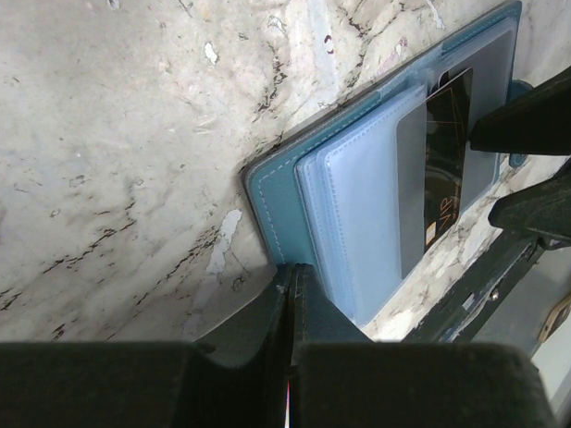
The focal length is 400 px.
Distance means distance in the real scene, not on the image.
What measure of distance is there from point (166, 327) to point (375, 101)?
0.335 feet

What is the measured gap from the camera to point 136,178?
0.101 metres

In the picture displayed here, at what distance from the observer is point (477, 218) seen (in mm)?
266

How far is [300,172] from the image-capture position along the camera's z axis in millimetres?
122

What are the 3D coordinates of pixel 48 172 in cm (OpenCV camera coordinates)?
(-5.0, -0.9, 8.8)

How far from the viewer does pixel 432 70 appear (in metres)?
0.149

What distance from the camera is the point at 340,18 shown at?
0.397 feet

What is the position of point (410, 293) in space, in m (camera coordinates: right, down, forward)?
(0.077, 0.049, 0.241)

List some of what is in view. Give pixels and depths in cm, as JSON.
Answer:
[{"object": "black card", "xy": [447, 152], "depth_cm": 17.3}]

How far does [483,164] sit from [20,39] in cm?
20.3

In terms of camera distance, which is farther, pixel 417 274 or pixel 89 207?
pixel 417 274

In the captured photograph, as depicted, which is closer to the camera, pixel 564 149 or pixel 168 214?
pixel 168 214

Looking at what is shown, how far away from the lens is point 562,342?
2.207 m

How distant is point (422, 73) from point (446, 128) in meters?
0.029

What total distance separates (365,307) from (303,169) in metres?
0.083

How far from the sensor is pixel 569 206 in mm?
134

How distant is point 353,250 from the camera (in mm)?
152

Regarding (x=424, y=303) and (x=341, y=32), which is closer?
(x=341, y=32)
